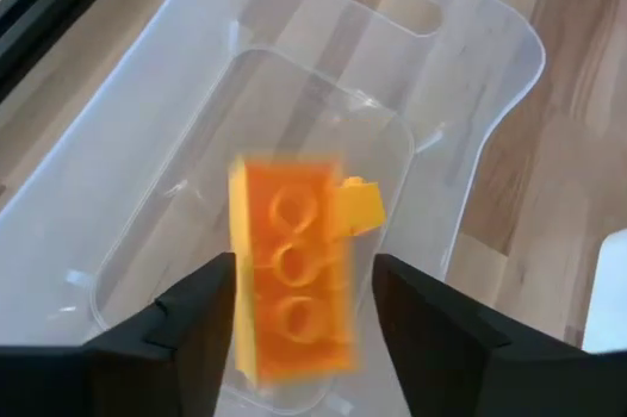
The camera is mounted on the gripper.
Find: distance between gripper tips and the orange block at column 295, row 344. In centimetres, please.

Approximately 2.1 centimetres.

